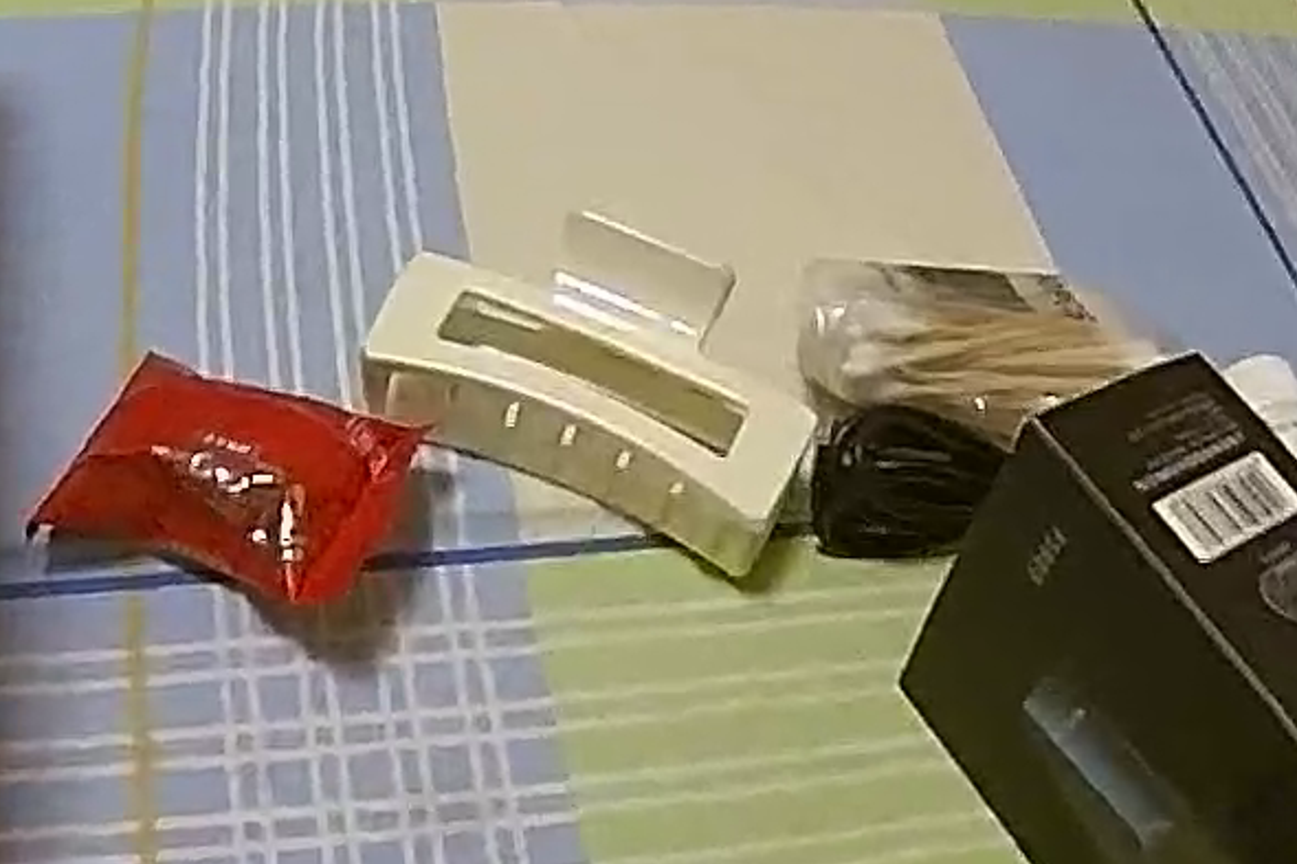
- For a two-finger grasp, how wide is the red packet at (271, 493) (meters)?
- 0.035m.
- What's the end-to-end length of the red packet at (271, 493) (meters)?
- 0.059m.
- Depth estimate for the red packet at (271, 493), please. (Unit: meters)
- 0.290m.
